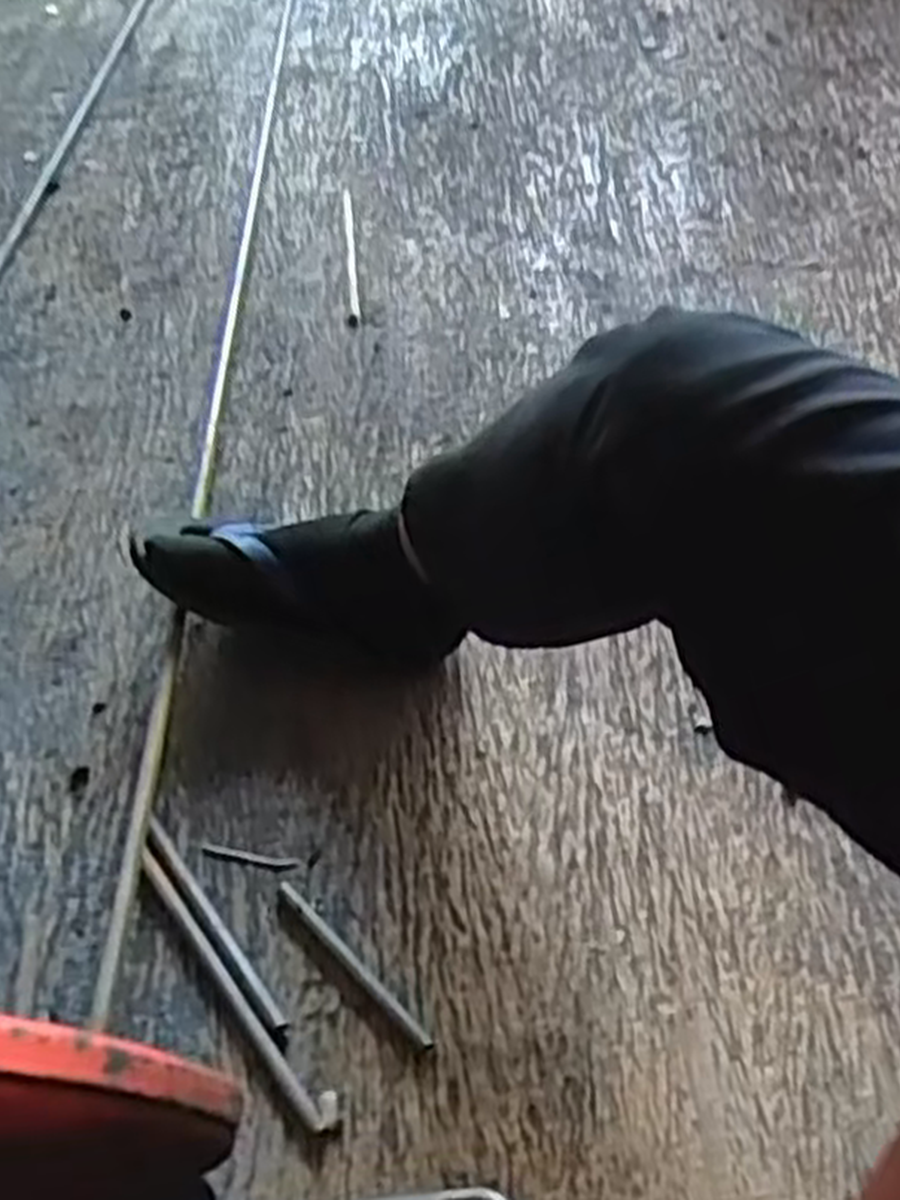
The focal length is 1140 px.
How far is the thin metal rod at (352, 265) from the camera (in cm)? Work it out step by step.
Opposite edges: (347, 188), (356, 326)
Actual size ≈ 14.9 cm
Size in pixels = √((356 − 347)² + (326 − 188)²) = 138 px
Depth = focal length × actual size / size in pixels = 1140 × 14.9 / 138 = 123.1 cm
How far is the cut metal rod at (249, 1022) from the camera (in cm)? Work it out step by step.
Opposite edges: (143, 848), (332, 1132)
Actual size ≈ 21.9 cm
Size in pixels = √((332 − 143)² + (1132 − 848)²) = 341 px
Depth = focal length × actual size / size in pixels = 1140 × 21.9 / 341 = 73.2 cm
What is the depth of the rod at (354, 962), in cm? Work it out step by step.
Opposite edges: (277, 885), (430, 1050)
Actual size ≈ 14.6 cm
Size in pixels = √((430 − 277)² + (1050 − 885)²) = 225 px
Depth = focal length × actual size / size in pixels = 1140 × 14.6 / 225 = 74.0 cm
